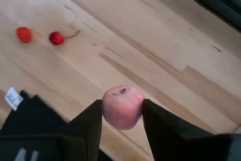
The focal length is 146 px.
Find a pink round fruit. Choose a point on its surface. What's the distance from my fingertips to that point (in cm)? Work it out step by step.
Where the fingertips would meet: pixel (124, 105), depth: about 10.9 cm
Pink round fruit: pixel (122, 100), depth: about 10.2 cm
Ahead = object depth - fingertip depth = 10.2 - 10.9 = -0.7 cm
Right of the fingertips: about -0.2 cm
Down from the fingertips: about -0.4 cm
Straight-line distance = sqrt(ahead^2 + right^2 + down^2) = sqrt((-0.7)^2 + (-0.2)^2 + (-0.4)^2) = 0.8 cm
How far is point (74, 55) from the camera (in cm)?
25.2
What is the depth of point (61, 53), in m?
0.26
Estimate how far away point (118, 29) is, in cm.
22.6
